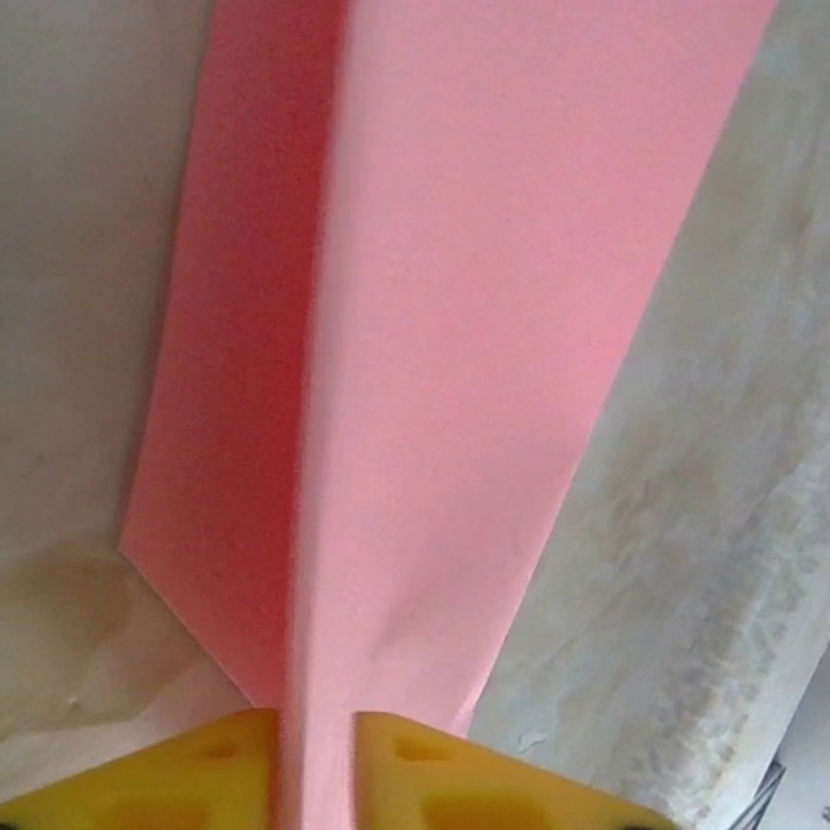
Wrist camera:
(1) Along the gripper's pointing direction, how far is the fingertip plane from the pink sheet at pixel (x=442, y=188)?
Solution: 1.4in
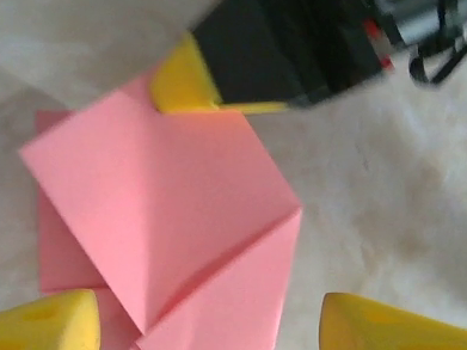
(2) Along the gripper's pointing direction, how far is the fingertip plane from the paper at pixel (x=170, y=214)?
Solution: 4.4in
